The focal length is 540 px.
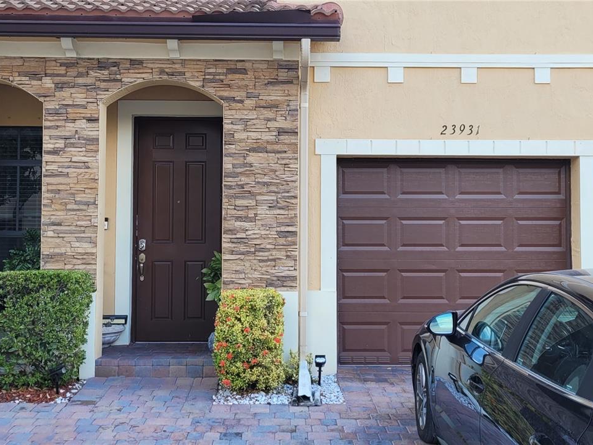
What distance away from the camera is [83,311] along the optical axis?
17.4 ft

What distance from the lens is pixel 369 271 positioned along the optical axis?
20.8 ft

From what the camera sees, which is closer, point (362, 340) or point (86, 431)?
point (86, 431)

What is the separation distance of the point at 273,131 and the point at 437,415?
329 cm

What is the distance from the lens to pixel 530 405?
251 centimetres

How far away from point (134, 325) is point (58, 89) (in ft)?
9.46

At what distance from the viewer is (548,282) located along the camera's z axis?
2976 millimetres

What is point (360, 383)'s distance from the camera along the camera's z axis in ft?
18.7

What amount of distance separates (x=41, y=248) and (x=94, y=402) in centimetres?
169

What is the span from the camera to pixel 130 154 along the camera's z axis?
6.55 meters

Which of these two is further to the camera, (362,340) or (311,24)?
(362,340)

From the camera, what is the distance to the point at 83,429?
434 centimetres

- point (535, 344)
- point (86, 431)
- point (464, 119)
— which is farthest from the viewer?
point (464, 119)

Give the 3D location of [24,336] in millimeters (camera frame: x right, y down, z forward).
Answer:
(-2588, 1083, 5075)

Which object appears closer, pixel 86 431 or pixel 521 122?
pixel 86 431

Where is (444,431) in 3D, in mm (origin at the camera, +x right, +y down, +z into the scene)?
(974, 1375, 3592)

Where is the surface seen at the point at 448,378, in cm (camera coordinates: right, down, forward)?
(99, 102, 355)

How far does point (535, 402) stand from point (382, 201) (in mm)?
4036

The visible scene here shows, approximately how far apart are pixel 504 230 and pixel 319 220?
7.24ft

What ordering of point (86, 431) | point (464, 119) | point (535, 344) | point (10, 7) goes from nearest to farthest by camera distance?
point (535, 344), point (86, 431), point (10, 7), point (464, 119)

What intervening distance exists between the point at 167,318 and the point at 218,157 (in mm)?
2090

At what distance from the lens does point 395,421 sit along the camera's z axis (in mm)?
4628

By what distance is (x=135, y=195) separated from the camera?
21.7 feet
